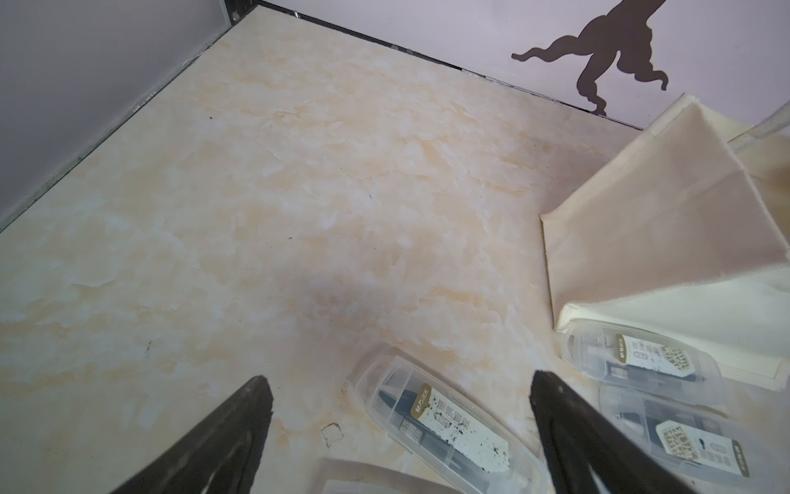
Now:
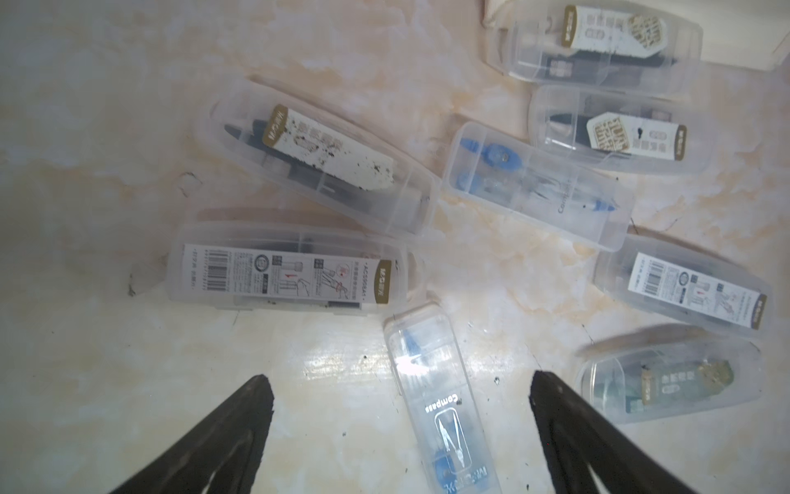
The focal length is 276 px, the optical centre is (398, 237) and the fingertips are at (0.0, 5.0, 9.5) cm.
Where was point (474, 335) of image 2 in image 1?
out of view
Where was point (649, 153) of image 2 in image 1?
[717, 465]
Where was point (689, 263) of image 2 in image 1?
out of view
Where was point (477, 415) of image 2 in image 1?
out of view
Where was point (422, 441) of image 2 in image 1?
out of view
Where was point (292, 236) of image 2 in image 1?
out of view
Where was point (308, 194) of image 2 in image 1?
[432, 463]
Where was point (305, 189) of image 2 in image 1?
[433, 459]
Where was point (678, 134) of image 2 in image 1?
[734, 449]
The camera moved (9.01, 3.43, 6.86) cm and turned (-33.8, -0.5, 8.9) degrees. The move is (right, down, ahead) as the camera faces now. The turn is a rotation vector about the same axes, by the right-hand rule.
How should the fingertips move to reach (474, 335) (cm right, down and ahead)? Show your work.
Same point in image 1: out of view, so can't triangulate
Depth: about 18.6 cm
Right of the camera: about 5.2 cm
Down from the camera: about 6.2 cm
Offset = (right, down, depth) - fingertips = (5.2, 6.2, 18.6) - (0.0, 5.0, 9.5) = (5.2, 1.2, 9.1) cm
Would the fingertips close on that exact spot? no
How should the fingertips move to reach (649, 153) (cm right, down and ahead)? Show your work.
Same point in image 1: (717, 465)
Lens distortion: small, but non-square pixels can throw off triangulation
Depth: about 18.1 cm
Right of the camera: about 16.5 cm
Down from the camera: about -5.1 cm
Offset = (right, down, depth) - fingertips = (16.5, -5.1, 18.1) - (0.0, 5.0, 9.5) = (16.5, -10.1, 8.6) cm
Would the fingertips close on that exact spot? no
